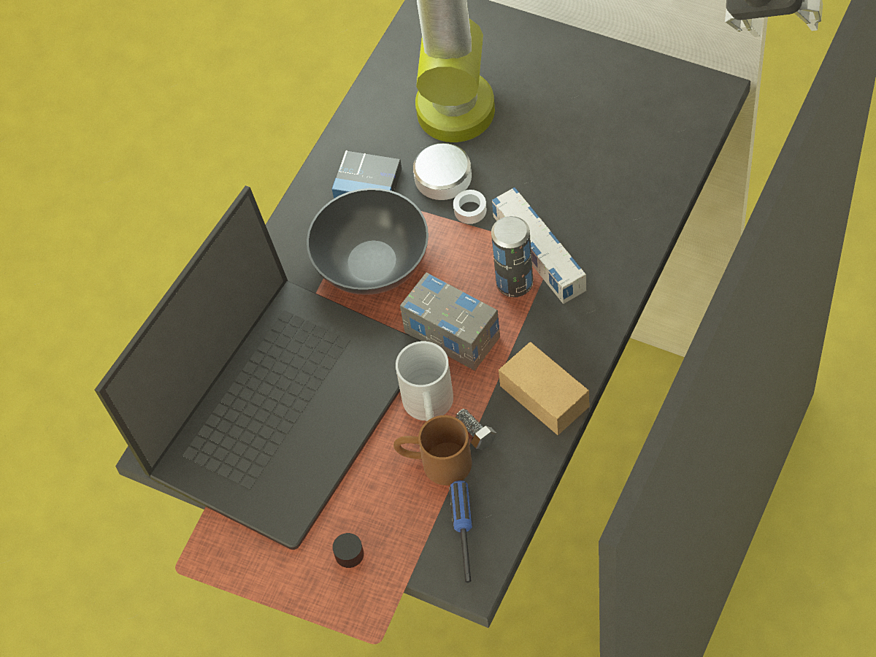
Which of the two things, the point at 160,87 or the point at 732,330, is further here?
the point at 160,87

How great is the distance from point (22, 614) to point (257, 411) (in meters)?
1.069

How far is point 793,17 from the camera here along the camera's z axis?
154.93 inches

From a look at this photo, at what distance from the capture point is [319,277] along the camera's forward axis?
262.4 cm

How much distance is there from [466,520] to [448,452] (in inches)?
4.58

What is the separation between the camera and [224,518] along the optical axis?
243.2cm

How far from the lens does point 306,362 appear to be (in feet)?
8.322

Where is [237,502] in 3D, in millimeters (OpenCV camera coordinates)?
(-269, 234, 2430)

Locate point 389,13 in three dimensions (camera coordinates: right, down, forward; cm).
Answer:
(-10.8, -70.2, 403.5)

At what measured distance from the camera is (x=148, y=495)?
11.319ft

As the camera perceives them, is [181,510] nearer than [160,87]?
Yes

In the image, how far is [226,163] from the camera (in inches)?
151.65

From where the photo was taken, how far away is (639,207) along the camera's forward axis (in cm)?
264.4

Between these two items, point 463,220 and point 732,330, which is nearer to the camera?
point 732,330

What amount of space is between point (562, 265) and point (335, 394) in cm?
36.7

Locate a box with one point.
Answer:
[544, 248]

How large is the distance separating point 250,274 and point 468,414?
361mm

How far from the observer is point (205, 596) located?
333.0cm
